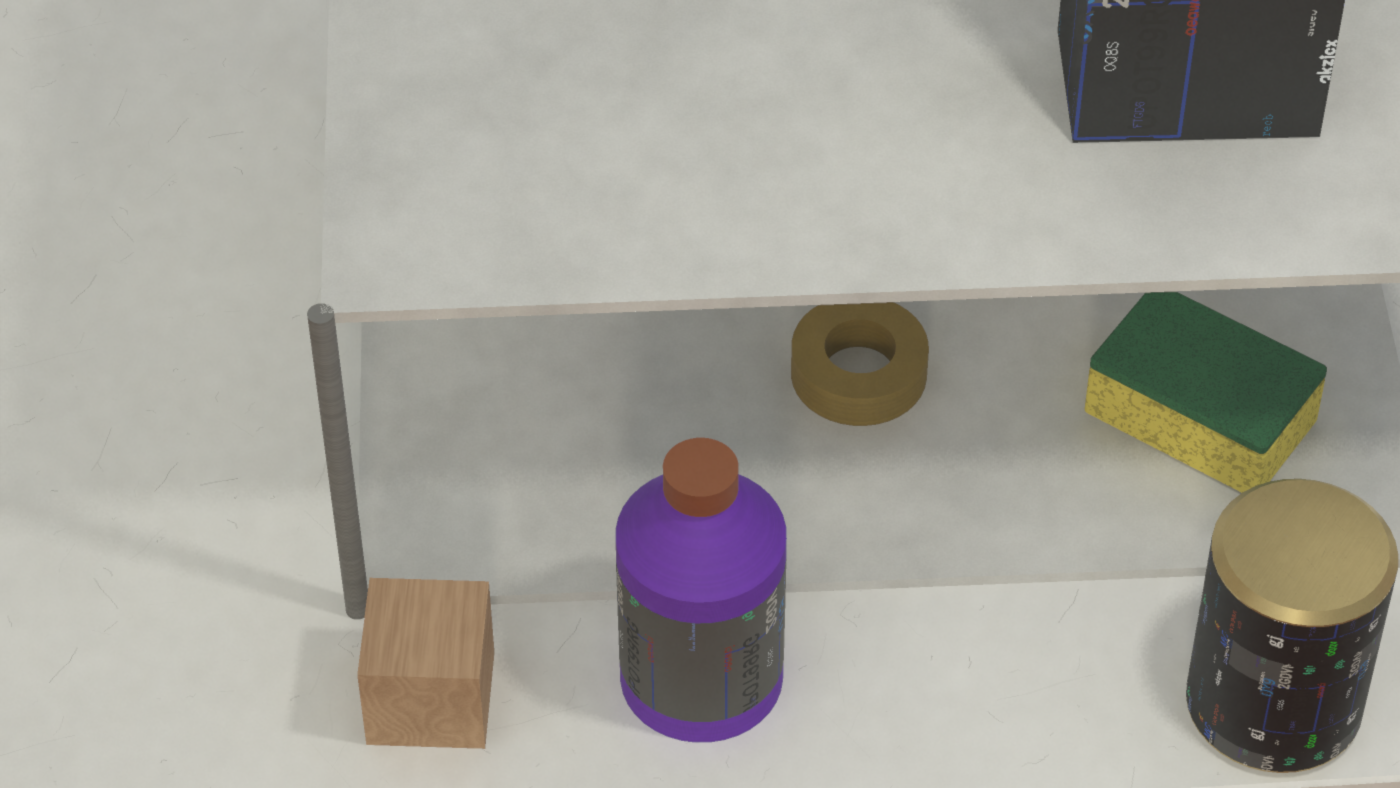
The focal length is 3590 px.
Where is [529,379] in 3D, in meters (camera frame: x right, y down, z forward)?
(-0.077, -0.007, 1.618)

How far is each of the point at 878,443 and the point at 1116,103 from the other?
0.744 ft

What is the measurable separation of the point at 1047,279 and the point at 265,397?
39.8 cm

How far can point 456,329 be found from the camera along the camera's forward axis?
1.638 meters

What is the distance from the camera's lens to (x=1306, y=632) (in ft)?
4.618

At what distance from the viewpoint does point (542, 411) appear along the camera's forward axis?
5.270ft

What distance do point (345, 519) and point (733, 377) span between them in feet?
0.714

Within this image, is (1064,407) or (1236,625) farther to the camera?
(1064,407)

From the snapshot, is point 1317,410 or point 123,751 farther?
point 1317,410

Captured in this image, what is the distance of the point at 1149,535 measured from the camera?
5.117 ft

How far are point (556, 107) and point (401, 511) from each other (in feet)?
0.687

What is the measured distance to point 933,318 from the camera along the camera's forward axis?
1641mm

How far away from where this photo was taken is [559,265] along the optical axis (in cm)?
141.2

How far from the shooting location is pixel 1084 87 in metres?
1.429

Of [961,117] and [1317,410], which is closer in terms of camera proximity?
[961,117]

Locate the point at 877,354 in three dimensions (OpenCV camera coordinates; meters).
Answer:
(0.080, -0.018, 1.627)

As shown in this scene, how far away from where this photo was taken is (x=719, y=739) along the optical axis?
4.911 ft
